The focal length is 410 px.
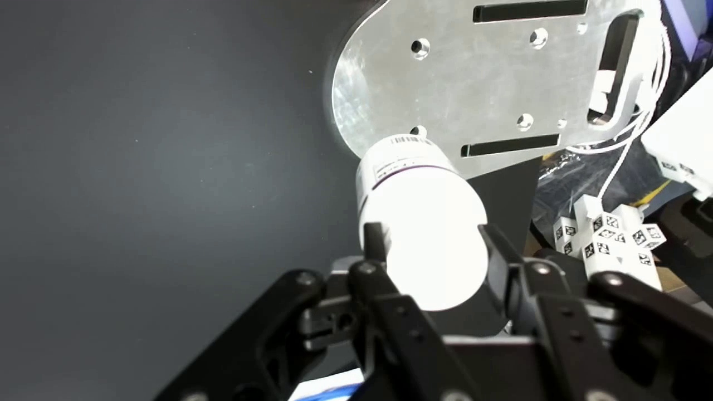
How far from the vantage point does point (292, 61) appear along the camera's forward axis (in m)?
0.33

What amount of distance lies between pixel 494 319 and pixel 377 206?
419 mm

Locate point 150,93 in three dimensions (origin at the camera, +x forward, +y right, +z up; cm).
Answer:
(31.5, -16.0, 8.4)

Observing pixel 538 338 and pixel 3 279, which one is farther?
pixel 3 279

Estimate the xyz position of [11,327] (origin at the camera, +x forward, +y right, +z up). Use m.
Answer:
(0.385, -0.326, -0.117)

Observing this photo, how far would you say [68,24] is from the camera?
0.932 ft

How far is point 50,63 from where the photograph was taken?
0.29 m

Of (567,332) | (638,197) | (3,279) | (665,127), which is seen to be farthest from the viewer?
(638,197)

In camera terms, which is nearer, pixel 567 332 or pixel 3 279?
pixel 567 332

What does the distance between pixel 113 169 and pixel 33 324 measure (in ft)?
0.61

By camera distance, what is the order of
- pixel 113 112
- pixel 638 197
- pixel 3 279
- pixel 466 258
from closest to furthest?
pixel 466 258 → pixel 113 112 → pixel 3 279 → pixel 638 197

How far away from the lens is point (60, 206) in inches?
13.46

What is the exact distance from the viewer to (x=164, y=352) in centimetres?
43.9

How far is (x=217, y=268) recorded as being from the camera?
40.1 centimetres

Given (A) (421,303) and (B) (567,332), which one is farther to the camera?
(A) (421,303)

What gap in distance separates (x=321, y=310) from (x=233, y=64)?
0.26m

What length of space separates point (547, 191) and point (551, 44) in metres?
0.42

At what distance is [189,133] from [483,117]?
24.8cm

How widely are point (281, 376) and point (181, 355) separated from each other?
406 mm

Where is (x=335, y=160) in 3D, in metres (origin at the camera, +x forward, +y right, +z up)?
(0.372, -0.022, 0.039)

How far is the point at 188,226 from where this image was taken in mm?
374

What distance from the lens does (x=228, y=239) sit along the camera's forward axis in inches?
15.28

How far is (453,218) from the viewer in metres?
0.17
